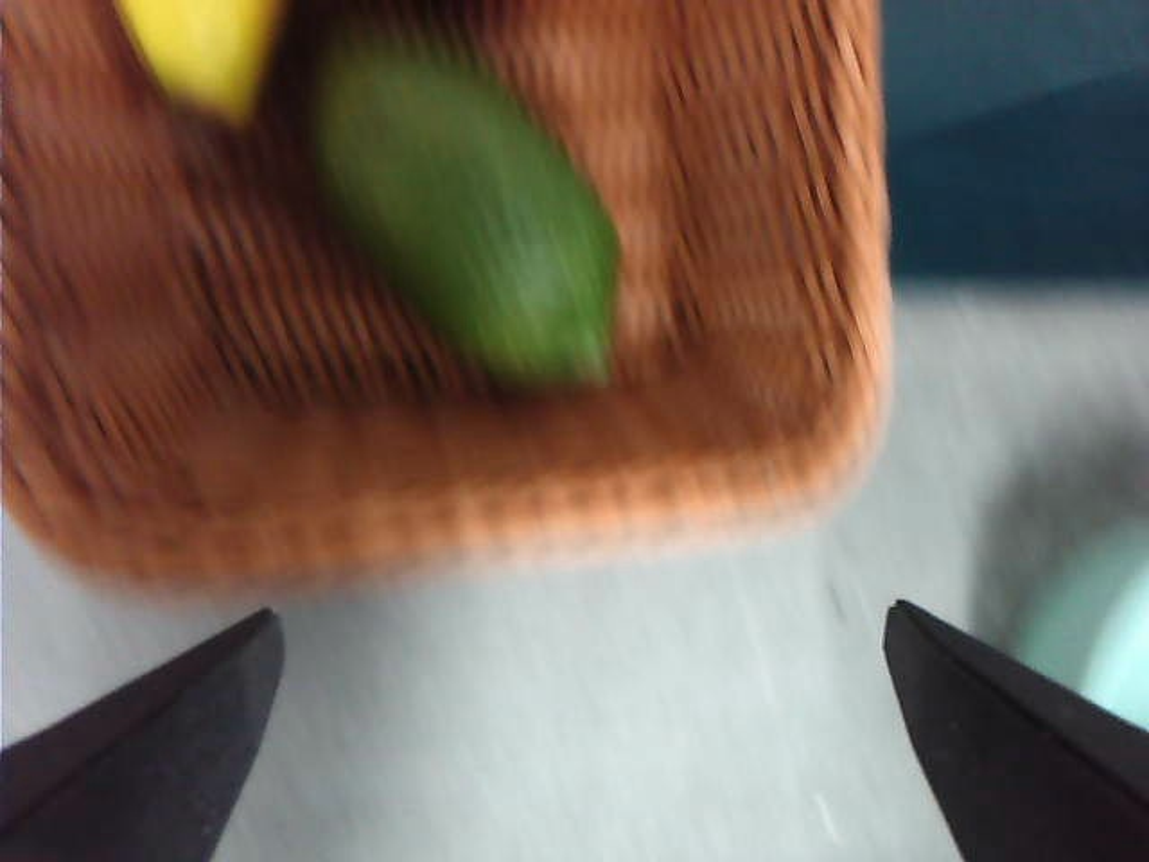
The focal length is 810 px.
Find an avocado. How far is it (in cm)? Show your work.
Position in the image: (471, 205)
Opposite edges: (325, 56), (609, 355)
Span in pixels = sqrt((609 - 325)^2 + (355 - 56)^2) = 412 px
Physical span ≈ 9.4 cm
Distance from the camera = focal length * physical span / span in pixels = 810 * 9.4 / 412 = 18.5 cm
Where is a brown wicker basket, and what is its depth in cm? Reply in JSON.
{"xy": [719, 433], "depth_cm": 20.9}
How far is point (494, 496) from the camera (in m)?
0.18
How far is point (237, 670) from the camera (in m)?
0.11
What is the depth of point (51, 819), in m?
0.08
